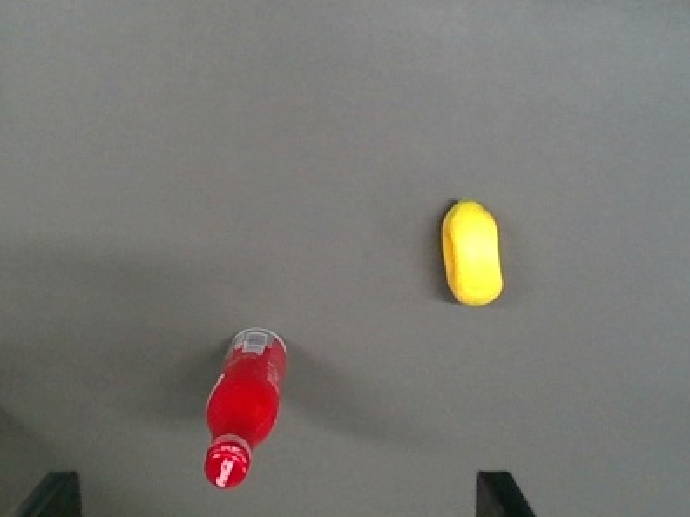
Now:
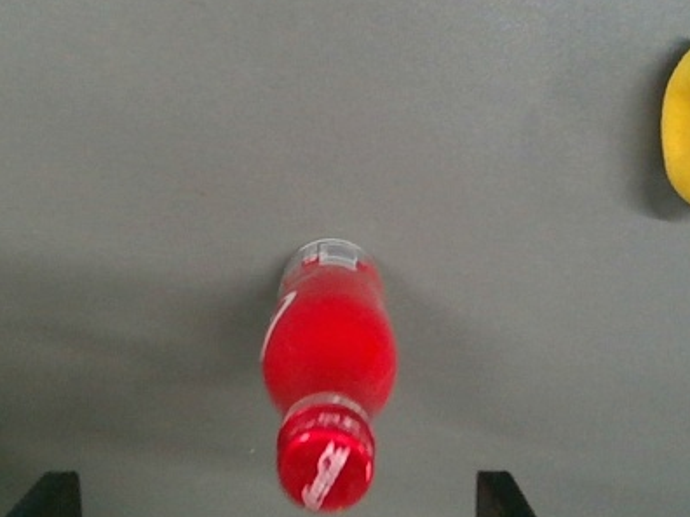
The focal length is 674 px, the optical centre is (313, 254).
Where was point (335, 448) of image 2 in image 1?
[228, 461]
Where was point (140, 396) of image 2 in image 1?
[148, 426]
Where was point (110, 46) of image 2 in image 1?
[114, 226]
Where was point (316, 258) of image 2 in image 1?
[241, 346]
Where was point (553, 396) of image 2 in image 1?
[399, 411]
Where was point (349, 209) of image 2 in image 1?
[263, 310]
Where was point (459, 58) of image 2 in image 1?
[319, 219]
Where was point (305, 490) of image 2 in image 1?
[216, 479]
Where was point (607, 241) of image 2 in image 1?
[421, 318]
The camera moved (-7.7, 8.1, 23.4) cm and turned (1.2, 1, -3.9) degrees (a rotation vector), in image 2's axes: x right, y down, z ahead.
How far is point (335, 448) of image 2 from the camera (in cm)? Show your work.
Same point in image 1: (228, 461)
Lens distortion: small
Corrected for the turn = (228, 461) rotated by (-1.2, -1, 3.9) degrees = (201, 470)
Parallax in x = 201 - 335 = -134 px
Pixels from centre = 201 - 313 = -112 px
Depth = (focal length · move right - pixels from centre · move ahead) / parallax = (674 · (-7.7) - (-112) · 23.4) / (-134) = (-5189.8 - (-2620.8)) / (-134) = -2569 / (-134) = 19.2 cm
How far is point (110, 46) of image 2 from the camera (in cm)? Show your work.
Same point in image 1: (114, 226)
Lens distortion: small
Corrected for the turn = (114, 226) rotated by (-1.2, -1, 3.9) degrees = (103, 226)
Parallax in y = 226 - 46 = 180 px
Pixels from centre = 226 - 254 = -28 px
Depth = (focal length · move down - pixels from centre · move ahead) / parallax = (674 · 8.1 - (-28) · 23.4) / 180 = (5459.4 - (-655.2)) / 180 = 6114.6 / 180 = 34.0 cm
